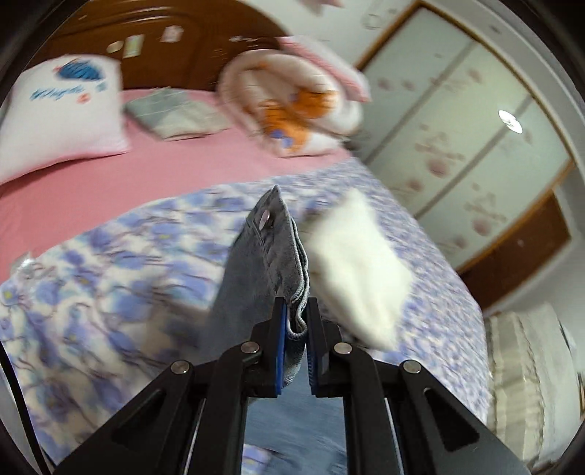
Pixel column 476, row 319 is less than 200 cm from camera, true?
yes

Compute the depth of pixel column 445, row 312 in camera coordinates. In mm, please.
approximately 802 mm

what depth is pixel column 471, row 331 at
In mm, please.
approximately 875 mm

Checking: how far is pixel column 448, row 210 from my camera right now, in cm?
approximately 163.0 cm

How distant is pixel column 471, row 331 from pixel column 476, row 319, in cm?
approximately 27.8 cm

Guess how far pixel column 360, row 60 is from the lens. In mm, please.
approximately 1458 mm

